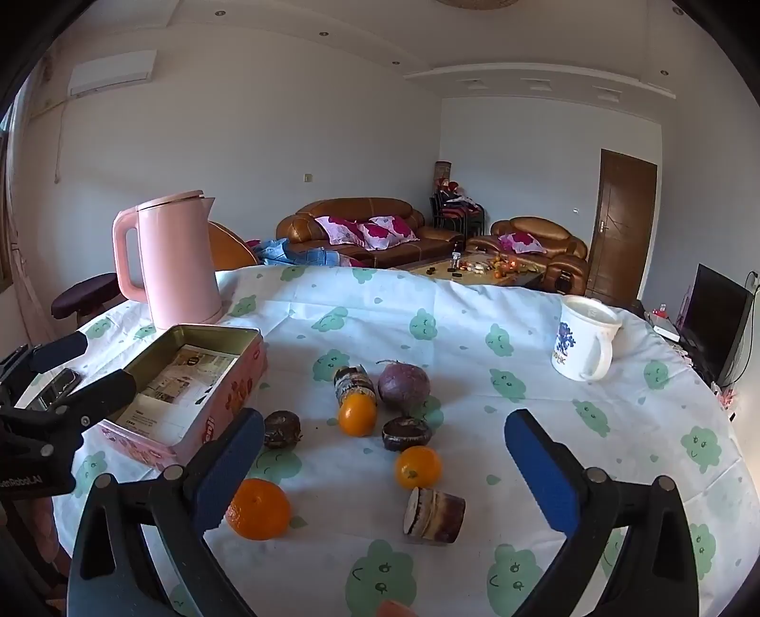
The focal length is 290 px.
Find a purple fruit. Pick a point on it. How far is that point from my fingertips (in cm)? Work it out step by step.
Where the fingertips would meet: pixel (385, 407), depth ≈ 12.9 cm
Purple fruit: pixel (402, 384), depth ≈ 26.8 cm
Forward = object depth - fingertip depth = 26.8 - 12.9 = 13.9 cm
Right of the fingertips ≈ 1.7 cm
Down from the fingertips ≈ 1.7 cm
Distance = √(forward² + right² + down²) = √(13.9² + 1.7² + 1.7²) = 14.1 cm
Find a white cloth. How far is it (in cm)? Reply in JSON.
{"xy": [355, 315], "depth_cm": 46.8}
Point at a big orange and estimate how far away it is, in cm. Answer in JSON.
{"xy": [260, 509], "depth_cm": 14.7}
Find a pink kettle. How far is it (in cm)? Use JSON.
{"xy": [180, 292], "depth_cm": 38.0}
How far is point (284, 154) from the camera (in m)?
2.405
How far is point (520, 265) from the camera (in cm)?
205.4
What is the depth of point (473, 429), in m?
0.263
